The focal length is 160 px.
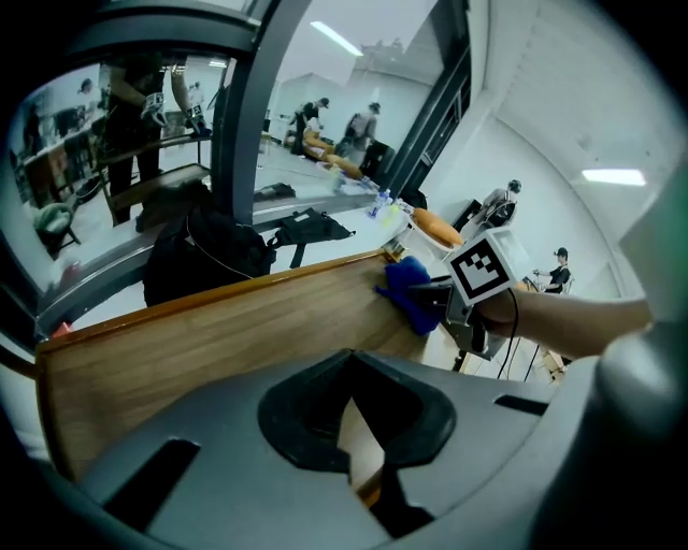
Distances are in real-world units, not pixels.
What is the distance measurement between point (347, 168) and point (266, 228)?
4.575ft

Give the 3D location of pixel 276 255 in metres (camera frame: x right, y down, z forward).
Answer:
(-0.286, -0.072, 0.621)

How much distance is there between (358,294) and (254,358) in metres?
0.178

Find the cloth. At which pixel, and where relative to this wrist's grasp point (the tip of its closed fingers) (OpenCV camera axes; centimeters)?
(402, 292), offset (9.4, -1.6, 18.4)

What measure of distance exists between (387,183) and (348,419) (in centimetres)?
195.9

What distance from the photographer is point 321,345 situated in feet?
0.638

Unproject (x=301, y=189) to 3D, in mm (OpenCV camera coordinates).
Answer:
(-324, -582, 1038)

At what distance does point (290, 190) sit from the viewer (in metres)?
0.943

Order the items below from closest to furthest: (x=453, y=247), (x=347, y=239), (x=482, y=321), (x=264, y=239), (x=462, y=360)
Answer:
(x=482, y=321), (x=462, y=360), (x=264, y=239), (x=347, y=239), (x=453, y=247)

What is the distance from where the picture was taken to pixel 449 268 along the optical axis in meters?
0.181

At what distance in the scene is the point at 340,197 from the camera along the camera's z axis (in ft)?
3.812

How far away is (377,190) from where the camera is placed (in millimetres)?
1708

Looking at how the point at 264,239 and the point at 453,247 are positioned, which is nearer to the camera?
the point at 264,239

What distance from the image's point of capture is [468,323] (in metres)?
0.175

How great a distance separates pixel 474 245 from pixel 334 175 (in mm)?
1400

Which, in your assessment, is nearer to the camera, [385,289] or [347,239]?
[385,289]

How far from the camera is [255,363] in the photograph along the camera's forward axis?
0.149 metres

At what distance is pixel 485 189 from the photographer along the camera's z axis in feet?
6.700
